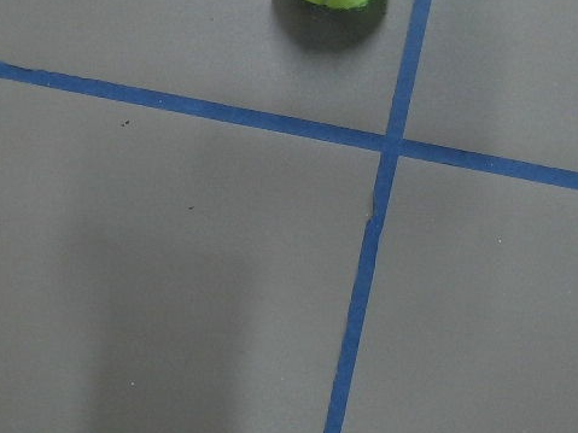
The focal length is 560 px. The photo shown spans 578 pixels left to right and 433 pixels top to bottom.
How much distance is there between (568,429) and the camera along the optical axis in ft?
1.094

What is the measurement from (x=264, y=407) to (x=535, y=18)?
0.916ft

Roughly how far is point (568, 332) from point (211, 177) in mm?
228

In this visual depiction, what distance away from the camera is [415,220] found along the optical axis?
334mm

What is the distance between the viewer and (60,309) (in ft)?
1.100

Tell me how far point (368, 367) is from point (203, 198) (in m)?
0.141

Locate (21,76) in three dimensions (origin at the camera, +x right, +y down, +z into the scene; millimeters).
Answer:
(-164, -86, 335)

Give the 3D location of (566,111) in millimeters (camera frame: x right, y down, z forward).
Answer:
(162, -61, 333)

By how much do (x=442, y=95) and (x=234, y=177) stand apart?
0.433 ft

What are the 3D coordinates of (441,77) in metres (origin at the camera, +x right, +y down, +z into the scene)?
(0.089, -0.082, 0.333)

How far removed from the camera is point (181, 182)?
33.4 cm

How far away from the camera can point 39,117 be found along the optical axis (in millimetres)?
335

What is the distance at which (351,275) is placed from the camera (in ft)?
1.095

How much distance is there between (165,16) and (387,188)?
169mm

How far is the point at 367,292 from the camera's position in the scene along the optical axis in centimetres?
33.4

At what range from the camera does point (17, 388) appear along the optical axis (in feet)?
1.101

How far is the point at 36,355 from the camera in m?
0.335

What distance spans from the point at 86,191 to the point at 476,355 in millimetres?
253
